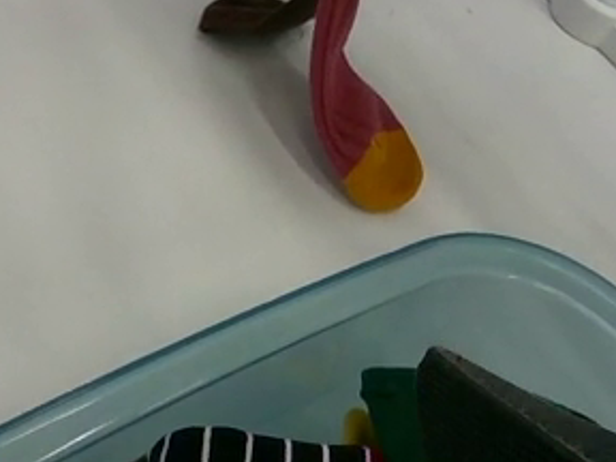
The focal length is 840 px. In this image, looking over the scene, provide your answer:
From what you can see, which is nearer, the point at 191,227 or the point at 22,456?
the point at 22,456

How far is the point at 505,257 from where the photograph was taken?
31.0cm

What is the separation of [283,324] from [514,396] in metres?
0.130

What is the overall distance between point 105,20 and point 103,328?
20.5cm

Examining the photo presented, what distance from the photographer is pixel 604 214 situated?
513mm

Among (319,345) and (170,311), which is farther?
(170,311)

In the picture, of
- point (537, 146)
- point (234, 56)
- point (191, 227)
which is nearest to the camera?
point (191, 227)

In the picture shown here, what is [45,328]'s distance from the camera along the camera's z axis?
0.323m

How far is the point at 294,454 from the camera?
0.704 ft

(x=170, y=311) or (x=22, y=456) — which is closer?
(x=22, y=456)

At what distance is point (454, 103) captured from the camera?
0.531m

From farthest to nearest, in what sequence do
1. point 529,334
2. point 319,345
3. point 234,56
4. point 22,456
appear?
point 234,56 → point 529,334 → point 319,345 → point 22,456

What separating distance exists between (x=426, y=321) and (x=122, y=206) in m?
0.155

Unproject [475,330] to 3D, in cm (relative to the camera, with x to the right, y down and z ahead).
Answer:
(5.9, 3.6, 31.0)

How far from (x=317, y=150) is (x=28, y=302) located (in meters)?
0.187

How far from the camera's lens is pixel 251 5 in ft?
1.621

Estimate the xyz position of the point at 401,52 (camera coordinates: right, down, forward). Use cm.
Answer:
(5.6, -11.1, 54.7)

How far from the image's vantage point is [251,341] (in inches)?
9.49

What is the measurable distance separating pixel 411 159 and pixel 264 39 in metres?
0.124

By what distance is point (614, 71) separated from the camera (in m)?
0.632

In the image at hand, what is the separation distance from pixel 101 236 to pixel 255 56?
0.566 ft

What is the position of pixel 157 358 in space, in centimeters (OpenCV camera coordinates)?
(-4.1, 3.5, 22.6)

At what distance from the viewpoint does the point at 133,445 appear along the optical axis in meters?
0.215
